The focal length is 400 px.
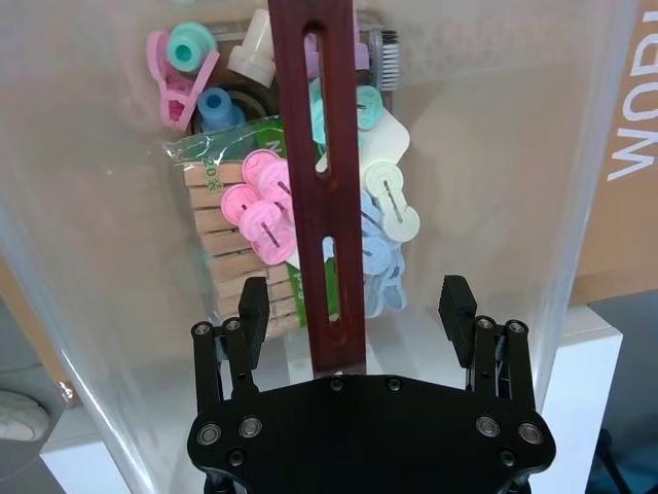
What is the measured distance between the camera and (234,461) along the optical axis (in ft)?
0.342

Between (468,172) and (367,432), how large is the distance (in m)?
0.239

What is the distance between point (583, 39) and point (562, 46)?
0.014 m

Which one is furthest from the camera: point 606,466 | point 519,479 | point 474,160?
point 606,466

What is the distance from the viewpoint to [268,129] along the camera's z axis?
0.237m

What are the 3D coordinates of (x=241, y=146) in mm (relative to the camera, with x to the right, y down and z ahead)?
(-50, -59, 235)

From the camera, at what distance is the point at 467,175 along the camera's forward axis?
30.2 cm

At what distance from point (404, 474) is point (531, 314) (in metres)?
0.326

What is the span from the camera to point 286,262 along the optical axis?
26.4 cm

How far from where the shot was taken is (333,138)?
4.15 inches

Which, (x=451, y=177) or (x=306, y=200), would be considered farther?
(x=451, y=177)

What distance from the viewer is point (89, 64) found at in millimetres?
232

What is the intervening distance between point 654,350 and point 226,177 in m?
1.438

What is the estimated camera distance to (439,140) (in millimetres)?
286

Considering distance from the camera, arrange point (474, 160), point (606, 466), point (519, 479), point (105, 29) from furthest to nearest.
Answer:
point (606, 466)
point (474, 160)
point (105, 29)
point (519, 479)

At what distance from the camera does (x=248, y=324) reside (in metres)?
0.160

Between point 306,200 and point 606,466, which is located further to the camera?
point 606,466

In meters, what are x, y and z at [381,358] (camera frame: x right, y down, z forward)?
(0.051, 0.102, 0.369)

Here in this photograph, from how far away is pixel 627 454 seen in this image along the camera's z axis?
137.4 cm

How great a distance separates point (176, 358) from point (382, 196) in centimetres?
21.6

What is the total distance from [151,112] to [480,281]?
0.287 meters

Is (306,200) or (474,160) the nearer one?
(306,200)

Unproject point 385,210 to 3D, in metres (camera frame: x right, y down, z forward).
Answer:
(0.037, -0.023, 0.254)
